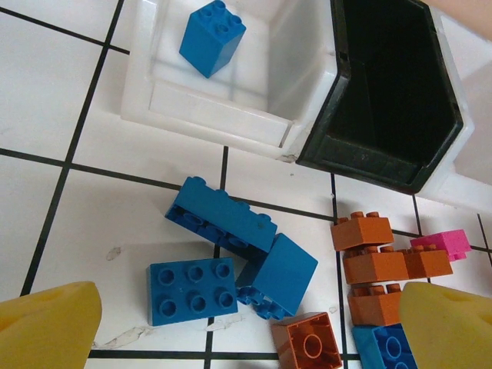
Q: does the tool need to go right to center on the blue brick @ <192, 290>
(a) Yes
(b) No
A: (b) No
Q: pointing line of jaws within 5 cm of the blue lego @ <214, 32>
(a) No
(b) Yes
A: (a) No
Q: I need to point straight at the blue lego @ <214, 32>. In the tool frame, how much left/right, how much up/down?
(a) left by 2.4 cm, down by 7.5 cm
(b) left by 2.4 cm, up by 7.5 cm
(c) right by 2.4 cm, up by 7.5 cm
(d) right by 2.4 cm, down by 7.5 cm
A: (b) left by 2.4 cm, up by 7.5 cm
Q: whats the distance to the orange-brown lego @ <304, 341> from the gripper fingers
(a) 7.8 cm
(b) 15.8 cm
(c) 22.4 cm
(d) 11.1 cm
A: (d) 11.1 cm
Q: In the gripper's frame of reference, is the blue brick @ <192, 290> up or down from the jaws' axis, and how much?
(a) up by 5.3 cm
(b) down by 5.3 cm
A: (b) down by 5.3 cm
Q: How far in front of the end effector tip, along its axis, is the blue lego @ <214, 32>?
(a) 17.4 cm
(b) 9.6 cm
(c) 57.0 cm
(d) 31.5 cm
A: (a) 17.4 cm
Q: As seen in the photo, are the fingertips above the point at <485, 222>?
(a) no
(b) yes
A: (a) no
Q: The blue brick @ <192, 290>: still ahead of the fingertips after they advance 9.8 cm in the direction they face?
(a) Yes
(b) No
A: (b) No
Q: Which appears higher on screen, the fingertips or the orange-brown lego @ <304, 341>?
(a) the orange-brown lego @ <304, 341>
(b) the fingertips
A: (b) the fingertips
